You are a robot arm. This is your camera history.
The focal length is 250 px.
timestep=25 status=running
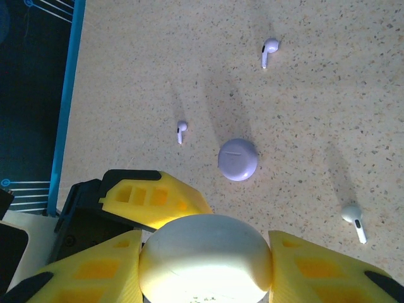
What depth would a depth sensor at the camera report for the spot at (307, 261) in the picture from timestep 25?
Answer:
~0.068 m
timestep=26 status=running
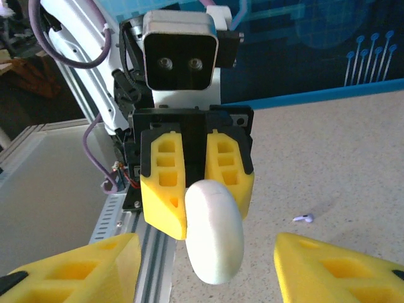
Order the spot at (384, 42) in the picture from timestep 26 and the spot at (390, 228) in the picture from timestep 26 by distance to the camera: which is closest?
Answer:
the spot at (390, 228) in the picture from timestep 26
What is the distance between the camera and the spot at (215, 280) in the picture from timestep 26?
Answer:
~0.108 m
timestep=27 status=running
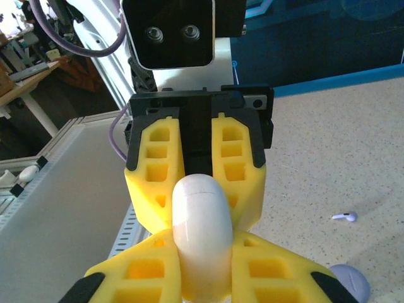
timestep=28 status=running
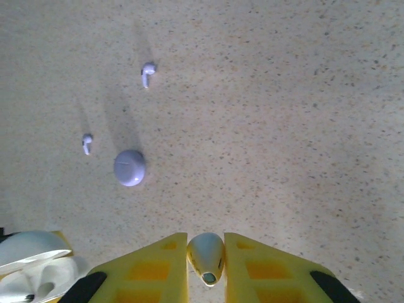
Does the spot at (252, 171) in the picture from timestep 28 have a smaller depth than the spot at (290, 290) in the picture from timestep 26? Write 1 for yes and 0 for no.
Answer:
0
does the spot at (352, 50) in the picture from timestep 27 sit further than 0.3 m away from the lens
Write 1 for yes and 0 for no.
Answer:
1
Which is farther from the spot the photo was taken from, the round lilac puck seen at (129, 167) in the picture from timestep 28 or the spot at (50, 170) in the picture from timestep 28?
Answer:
the spot at (50, 170) in the picture from timestep 28
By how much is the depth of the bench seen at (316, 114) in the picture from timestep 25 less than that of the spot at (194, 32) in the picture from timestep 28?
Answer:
0.050 m
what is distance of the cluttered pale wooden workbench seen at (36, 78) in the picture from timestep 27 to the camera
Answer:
~1.773 m
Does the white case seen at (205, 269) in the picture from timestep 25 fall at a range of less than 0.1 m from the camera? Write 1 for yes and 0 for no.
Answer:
1
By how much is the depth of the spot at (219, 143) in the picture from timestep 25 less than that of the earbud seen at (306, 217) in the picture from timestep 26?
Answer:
0.093 m
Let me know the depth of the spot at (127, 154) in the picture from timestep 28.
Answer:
~0.329 m
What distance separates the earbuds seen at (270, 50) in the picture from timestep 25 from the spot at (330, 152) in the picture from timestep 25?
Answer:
~0.132 m
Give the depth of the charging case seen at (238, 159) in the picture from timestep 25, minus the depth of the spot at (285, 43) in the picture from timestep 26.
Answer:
-0.407 m
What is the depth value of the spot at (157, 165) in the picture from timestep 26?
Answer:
~0.148 m
